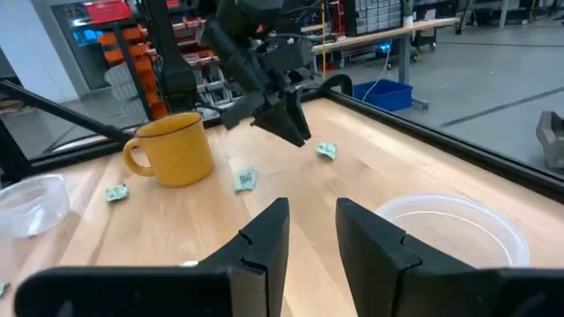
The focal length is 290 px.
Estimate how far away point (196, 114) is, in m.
0.477
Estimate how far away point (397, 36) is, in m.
2.338
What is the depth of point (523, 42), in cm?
399.7
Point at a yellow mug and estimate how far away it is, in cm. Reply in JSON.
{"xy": [171, 139], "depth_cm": 41.9}
